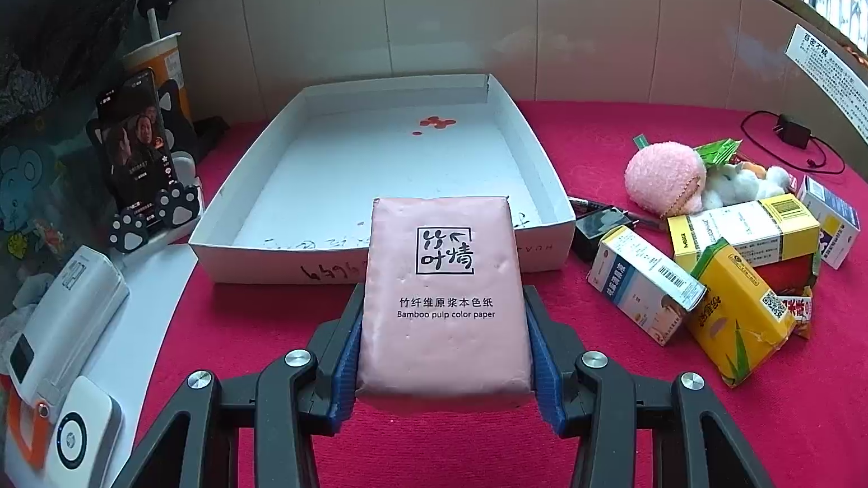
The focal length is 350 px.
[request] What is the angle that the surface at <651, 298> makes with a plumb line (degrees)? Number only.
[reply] 1
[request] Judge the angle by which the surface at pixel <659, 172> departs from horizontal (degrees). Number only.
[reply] 58
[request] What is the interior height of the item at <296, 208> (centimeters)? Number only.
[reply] 3.7
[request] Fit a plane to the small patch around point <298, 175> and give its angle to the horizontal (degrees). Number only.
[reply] 0
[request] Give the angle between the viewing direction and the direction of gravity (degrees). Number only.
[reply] 46
